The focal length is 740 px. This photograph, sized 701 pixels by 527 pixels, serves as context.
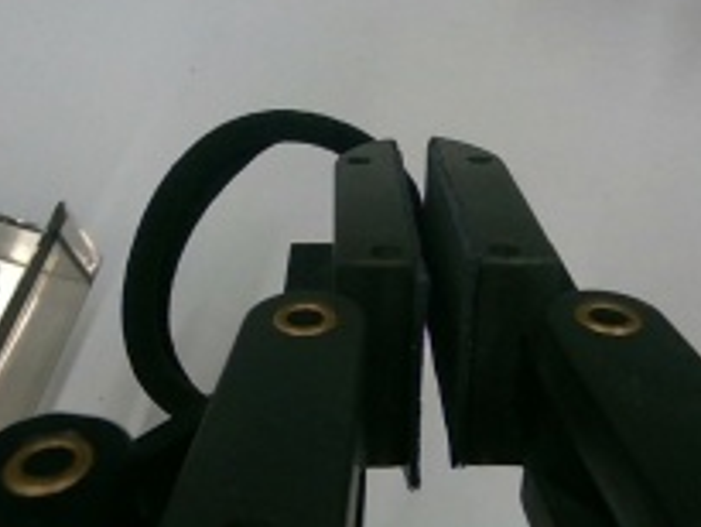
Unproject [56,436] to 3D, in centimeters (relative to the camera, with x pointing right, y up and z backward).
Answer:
(-2.5, -1.5, -6.4)

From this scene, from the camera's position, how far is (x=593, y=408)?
0.065 m

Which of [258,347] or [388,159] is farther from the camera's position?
[388,159]

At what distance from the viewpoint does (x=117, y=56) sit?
0.805 ft

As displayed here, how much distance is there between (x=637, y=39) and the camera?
0.235 meters

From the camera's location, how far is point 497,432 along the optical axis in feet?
0.284

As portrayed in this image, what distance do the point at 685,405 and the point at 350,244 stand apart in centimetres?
3.9

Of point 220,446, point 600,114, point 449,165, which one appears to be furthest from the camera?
point 600,114

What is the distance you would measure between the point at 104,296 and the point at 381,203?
5.31 inches

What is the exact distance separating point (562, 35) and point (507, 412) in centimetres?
18.4

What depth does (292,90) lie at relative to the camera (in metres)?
0.235

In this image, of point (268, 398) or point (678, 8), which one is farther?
point (678, 8)

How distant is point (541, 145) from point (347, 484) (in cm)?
18.1

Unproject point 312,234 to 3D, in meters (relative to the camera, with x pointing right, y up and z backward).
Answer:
(-0.011, 0.008, -0.213)

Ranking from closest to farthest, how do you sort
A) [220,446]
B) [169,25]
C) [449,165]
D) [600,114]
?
[220,446] < [449,165] < [600,114] < [169,25]

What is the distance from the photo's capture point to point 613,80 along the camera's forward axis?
0.229 m

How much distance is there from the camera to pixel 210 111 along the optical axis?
23.4cm

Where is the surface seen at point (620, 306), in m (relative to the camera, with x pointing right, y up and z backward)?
(0.028, -0.004, -0.076)

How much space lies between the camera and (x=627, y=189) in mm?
212

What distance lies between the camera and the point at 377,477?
0.184 meters

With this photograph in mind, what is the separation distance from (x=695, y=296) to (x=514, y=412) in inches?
5.30

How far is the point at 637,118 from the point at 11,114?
0.197 meters

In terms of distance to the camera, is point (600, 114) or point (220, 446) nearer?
point (220, 446)
